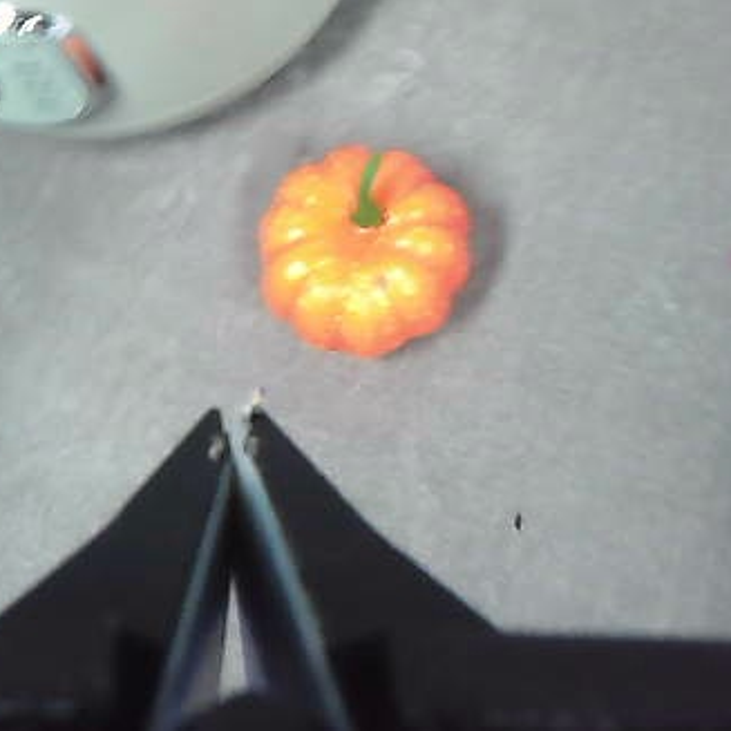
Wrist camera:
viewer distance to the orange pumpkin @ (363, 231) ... 378mm.
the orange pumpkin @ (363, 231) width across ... 78mm.
